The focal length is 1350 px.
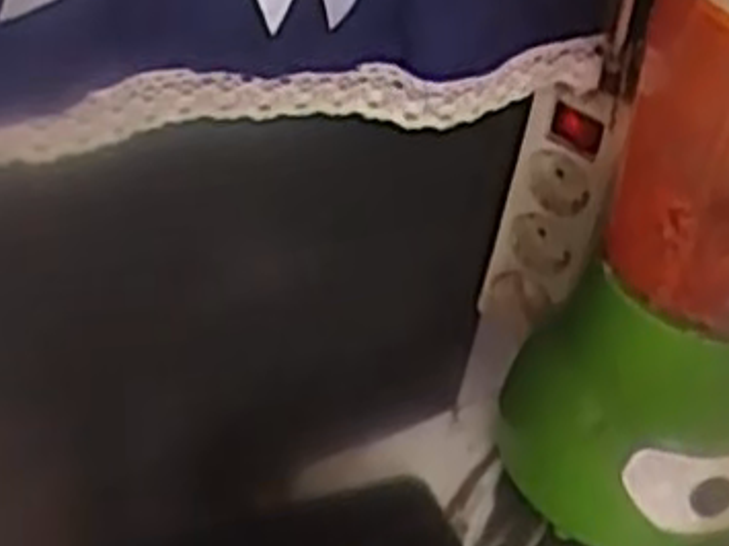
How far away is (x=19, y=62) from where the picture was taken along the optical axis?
1.430 feet

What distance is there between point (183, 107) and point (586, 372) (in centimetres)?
23.2

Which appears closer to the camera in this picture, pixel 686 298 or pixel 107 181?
pixel 686 298

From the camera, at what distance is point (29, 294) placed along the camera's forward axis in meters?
0.714

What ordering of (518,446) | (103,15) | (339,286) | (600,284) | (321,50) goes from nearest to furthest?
1. (103,15)
2. (321,50)
3. (600,284)
4. (518,446)
5. (339,286)

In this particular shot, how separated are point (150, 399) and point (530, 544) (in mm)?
267

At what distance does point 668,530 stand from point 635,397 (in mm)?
67

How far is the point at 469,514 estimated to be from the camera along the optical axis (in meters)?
0.665

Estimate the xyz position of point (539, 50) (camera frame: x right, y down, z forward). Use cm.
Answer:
(7.9, -10.1, 60.3)

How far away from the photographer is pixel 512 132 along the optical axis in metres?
0.696

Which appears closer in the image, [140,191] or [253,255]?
[140,191]

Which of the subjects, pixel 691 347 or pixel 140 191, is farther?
pixel 140 191

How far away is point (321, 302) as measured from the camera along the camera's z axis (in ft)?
2.552

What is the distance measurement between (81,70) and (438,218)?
31.5 centimetres

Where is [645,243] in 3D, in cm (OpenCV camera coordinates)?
(12.0, -1.3, 57.0)

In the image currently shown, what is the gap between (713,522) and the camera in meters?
0.624

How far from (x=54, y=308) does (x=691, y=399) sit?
0.343 metres

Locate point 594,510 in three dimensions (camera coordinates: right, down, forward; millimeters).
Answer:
(110, 113, 645)

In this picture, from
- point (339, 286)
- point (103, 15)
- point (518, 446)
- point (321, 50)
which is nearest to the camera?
point (103, 15)

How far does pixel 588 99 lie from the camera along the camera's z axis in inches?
25.76

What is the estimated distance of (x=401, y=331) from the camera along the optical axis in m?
0.809

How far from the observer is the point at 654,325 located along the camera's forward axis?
585 mm

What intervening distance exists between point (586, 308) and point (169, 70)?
0.238 metres
